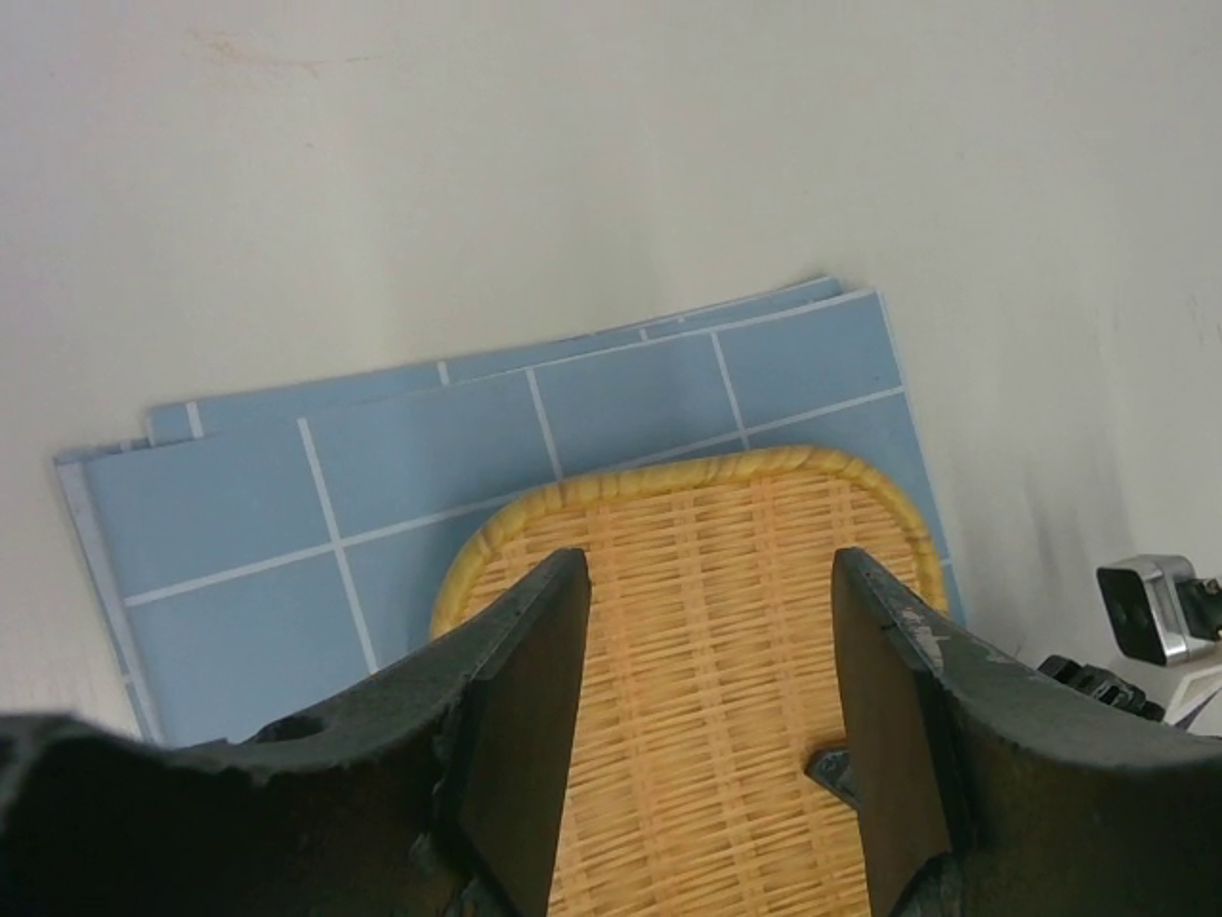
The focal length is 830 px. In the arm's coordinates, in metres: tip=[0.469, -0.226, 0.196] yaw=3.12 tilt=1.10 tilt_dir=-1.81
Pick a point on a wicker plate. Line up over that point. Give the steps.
Wicker plate: at (703, 831)
Where the gripper would land: (522, 585)
Gap right in the image ≈ 0.072 m
Gap up in the image ≈ -0.095 m
Image right, in the arm's axes = (cos(yaw), sin(yaw)) = (cos(3.12), sin(3.12)) = (-1.000, 0.022)
Image up, in the arm's axes = (-sin(yaw), cos(yaw)) = (-0.022, -1.000)
Move = gap right × image right + gap up × image up = 0.072 × (-1.000, 0.022) + (-0.095) × (-0.022, -1.000) = (-0.070, 0.097) m
Goal = tip + move = (0.469, -0.226) + (-0.070, 0.097) = (0.399, -0.129) m
Distance to move = √((-0.070)² + 0.097²) = 0.120 m
Lined up before moving (within 0.02 m)? 0.120 ≥ 0.02, so no
